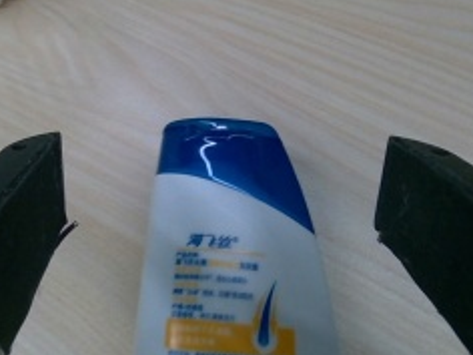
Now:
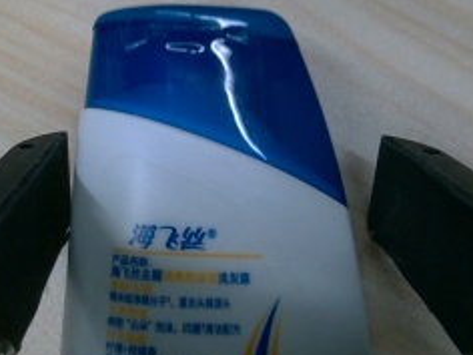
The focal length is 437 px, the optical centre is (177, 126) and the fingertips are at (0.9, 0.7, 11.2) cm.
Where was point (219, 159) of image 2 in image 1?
[238, 199]
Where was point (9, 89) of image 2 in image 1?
[94, 173]
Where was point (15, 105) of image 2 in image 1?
[98, 184]
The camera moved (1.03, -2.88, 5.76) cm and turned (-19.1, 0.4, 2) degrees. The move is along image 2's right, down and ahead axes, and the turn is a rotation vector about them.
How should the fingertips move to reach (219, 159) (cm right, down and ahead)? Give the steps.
Same point in image 1: (238, 199)
Lens distortion: small
Without the rotation = (238, 199) rotated by (19.1, -0.4, -2) degrees = (235, 50)
Shift in y = 50 - 159 = -109 px
Pixels from centre = 50 - 126 = -76 px
Depth = (focal length * move down - pixels from centre * move ahead) / shift = (437 * (-2.88) - (-76) * 5.76) / (-109) = (-1258.56 - (-437.76)) / (-109) = -820.8 / (-109) = 7.5 cm
Right of the camera = (x - centre x) * depth / focal length = (219 - 177) * 7.5 / 437 = 0.7 cm
Down from the camera = (y - centre y) * depth / focal length = (159 - 126) * 7.5 / 437 = 0.6 cm
Offset = (right, down, depth) - fingertips = (0.7, 0.6, 7.5) - (0.9, 0.7, 11.2) = (-0.2, -0.1, -3.7) cm
Is that point where the fingertips would close? maybe
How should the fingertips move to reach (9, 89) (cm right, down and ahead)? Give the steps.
Same point in image 1: (94, 173)
Lens distortion: small
Without the rotation = (94, 173) rotated by (19.1, -0.4, -2) degrees = (88, 28)
Shift in x = 88 - 9 = 79 px
Pixels from centre = 88 - 177 = -89 px
Depth = (focal length * move right - pixels from centre * move ahead) / shift = (437 * 1.03 - (-89) * 5.76) / 79 = (450.11 - (-512.64)) / 79 = 962.75 / 79 = 12.2 cm
Right of the camera = (x - centre x) * depth / focal length = (9 - 177) * 12.2 / 437 = -4.7 cm
Down from the camera = (y - centre y) * depth / focal length = (89 - 126) * 12.2 / 437 = -1.0 cm
Offset = (right, down, depth) - fingertips = (-4.7, -1.0, 12.2) - (0.9, 0.7, 11.2) = (-5.6, -1.7, 1.0) cm
Is that point where the fingertips would close? no
